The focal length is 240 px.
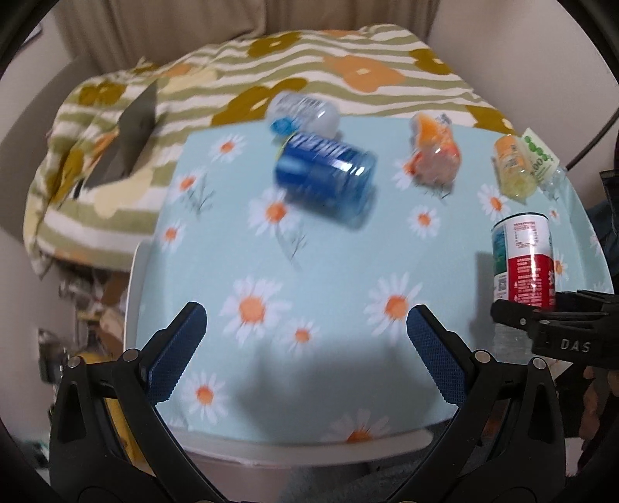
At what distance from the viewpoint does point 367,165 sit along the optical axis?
20.4 centimetres

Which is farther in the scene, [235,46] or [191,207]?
[235,46]

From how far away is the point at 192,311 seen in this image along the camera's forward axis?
9.4 centimetres

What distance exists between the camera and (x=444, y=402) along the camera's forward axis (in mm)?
156

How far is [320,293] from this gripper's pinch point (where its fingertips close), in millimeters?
85

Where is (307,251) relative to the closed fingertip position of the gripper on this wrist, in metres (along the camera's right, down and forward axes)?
(0.000, -0.020, 0.101)

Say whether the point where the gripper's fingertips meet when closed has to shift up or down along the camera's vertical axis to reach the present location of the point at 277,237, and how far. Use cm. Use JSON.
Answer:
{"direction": "up", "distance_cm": 3.4}

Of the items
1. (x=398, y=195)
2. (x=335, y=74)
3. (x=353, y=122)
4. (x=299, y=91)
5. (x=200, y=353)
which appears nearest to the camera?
(x=200, y=353)

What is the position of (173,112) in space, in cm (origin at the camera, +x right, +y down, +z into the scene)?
(-47.7, -44.0, 66.7)

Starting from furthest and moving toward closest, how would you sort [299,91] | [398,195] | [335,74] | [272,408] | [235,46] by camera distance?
[235,46] > [335,74] > [299,91] > [398,195] > [272,408]

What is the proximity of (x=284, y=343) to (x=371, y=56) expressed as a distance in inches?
41.44

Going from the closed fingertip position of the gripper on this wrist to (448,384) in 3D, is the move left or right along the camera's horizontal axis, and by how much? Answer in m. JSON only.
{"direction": "right", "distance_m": 0.053}

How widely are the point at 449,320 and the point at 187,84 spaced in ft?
3.452

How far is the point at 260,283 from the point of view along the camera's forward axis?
21.9cm

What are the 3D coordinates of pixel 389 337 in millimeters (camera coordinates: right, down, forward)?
(73, 91, 192)

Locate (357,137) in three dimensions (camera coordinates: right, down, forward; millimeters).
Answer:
(67, -132, 295)

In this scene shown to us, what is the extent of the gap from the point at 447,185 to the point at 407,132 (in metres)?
0.101

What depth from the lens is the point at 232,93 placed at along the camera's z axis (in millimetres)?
684

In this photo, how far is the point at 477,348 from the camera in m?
0.176

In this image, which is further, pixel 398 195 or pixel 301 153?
pixel 398 195

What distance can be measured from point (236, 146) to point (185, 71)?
2.889 ft

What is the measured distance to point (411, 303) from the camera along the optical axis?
0.204 meters

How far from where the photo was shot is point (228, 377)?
0.180 metres

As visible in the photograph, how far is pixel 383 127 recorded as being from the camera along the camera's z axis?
0.306m

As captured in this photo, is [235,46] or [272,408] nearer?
[272,408]

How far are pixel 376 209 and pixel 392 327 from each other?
0.405ft

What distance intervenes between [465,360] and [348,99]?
0.697 meters
